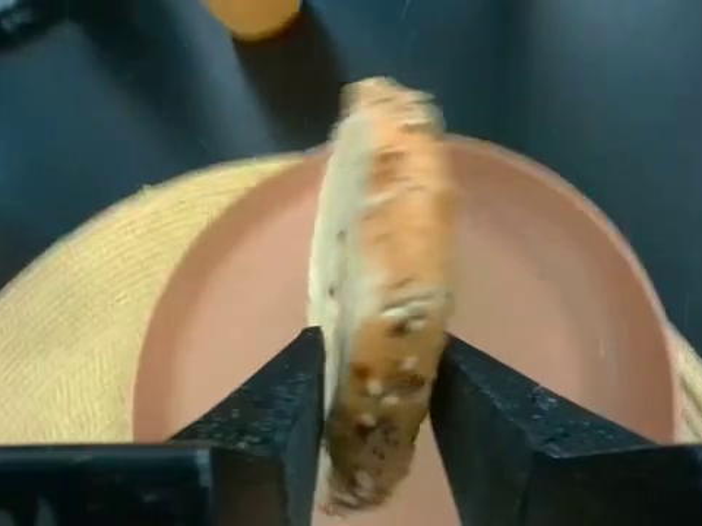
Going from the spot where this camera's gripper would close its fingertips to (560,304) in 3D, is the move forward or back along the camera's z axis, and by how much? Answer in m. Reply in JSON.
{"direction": "forward", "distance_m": 0.055}

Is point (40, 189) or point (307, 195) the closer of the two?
point (307, 195)

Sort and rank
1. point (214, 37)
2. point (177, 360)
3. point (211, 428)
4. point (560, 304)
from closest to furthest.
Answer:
point (211, 428) < point (560, 304) < point (177, 360) < point (214, 37)

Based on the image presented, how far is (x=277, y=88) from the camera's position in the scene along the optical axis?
266 millimetres

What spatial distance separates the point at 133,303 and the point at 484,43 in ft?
0.712

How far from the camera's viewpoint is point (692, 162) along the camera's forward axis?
0.190 meters

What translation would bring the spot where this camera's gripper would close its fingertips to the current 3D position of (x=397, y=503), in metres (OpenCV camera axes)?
(0.010, 0.060, 0.048)

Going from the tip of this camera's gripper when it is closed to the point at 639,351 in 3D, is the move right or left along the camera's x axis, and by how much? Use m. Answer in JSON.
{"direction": "right", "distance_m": 0.083}

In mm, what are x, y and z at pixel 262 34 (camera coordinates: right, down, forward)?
(-54, -140, 287)

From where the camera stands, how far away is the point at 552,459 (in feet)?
0.182

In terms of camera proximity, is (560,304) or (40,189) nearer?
(560,304)

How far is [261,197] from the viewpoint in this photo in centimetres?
20.7

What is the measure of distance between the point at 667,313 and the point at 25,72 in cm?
42.4

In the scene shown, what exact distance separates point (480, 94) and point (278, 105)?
10.6 cm

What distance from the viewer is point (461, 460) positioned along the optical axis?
82mm

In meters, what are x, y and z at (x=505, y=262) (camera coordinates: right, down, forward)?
(0.057, 0.000, 0.178)

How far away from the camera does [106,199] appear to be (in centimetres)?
26.2

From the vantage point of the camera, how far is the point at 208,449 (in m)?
0.035

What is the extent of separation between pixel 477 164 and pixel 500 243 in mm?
32

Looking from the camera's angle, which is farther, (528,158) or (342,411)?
(528,158)

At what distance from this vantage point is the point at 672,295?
171 mm

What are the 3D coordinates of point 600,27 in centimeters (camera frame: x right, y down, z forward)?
(11.9, -11.3, 23.0)

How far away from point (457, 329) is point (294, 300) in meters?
0.067

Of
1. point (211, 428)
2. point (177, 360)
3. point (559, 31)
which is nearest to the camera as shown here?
point (211, 428)

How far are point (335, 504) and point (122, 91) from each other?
29.4 centimetres

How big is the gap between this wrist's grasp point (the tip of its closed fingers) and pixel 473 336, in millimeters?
76

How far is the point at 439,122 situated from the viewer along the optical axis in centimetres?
22.8
